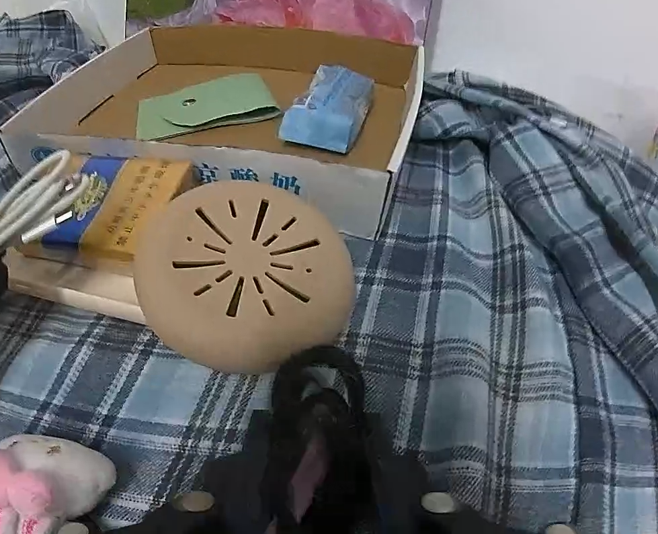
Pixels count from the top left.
Input: Which is nearer in depth, pixel (573,235) or pixel (222,478)?
Output: pixel (222,478)
Input: Range to pixel (530,371)? No need to be exact.
Output: 14 cm
Input: Tell me the distance between the camera and pixel (415,404). No need to be exact.
Output: 13 cm
Input: What distance is there between pixel (80,399) and pixel (415,404)? No need to be exact.
Output: 12 cm
Input: Compute the depth of pixel (160,18) in camera coordinates. No need to be exact.
Output: 33 cm
Input: Between pixel (80,399) and pixel (316,15), which is nearer the lens?
Output: pixel (80,399)
